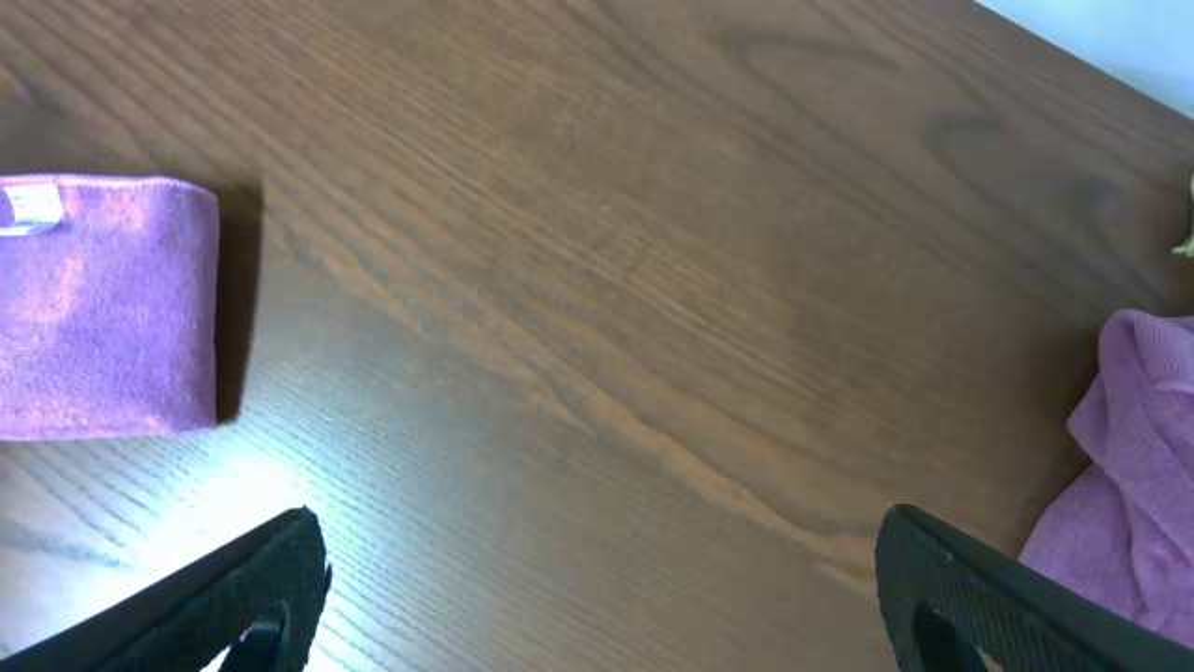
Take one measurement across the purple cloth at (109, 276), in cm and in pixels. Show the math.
Actual size ≈ 12.8 cm
Opposite edges: (109, 178), (109, 435)
Size in the image = 435 − 178 = 257 px
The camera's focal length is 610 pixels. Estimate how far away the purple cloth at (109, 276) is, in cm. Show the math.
Distance = focal length × actual size / size in the image = 610 × 12.8 / 257 = 30.4 cm
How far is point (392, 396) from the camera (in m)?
0.33
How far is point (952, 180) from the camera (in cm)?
35.8
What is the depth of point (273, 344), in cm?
33.3
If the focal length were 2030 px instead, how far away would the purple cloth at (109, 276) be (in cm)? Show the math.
Distance = focal length × actual size / size in the image = 2030 × 12.8 / 257 = 101.1 cm
